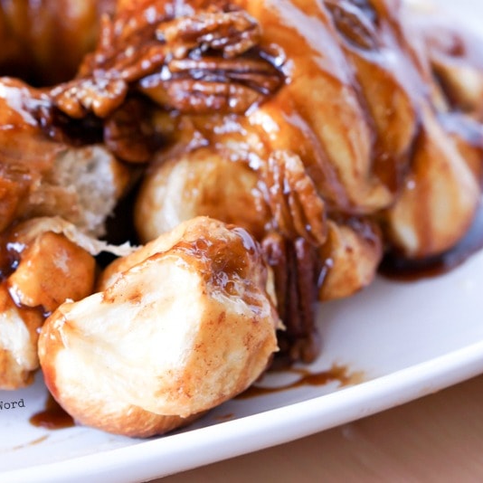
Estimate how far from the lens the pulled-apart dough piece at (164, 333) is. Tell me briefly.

Roughly 23.0 centimetres from the viewpoint.

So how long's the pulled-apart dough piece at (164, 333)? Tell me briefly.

5.0 centimetres end to end.

